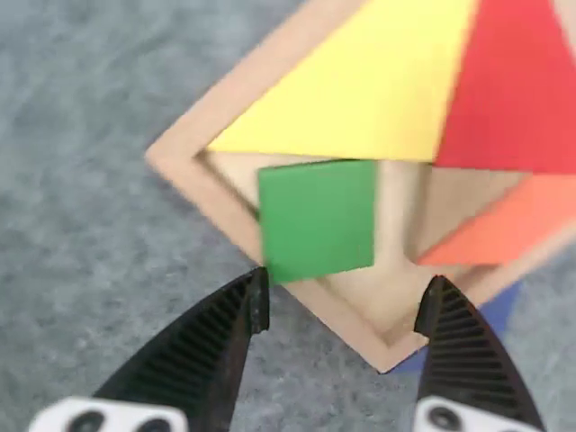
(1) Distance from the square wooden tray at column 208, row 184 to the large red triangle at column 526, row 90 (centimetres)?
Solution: About 10 cm, straight-line.
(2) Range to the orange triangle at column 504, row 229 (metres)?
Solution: I'd estimate 0.14 m.
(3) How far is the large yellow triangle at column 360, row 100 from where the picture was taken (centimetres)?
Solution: That's 12 cm.
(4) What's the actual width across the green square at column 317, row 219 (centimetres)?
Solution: Around 4 cm across.
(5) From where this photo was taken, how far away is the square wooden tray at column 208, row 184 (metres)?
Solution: Around 0.12 m.
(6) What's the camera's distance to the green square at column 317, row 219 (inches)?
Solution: It's about 5 in away.
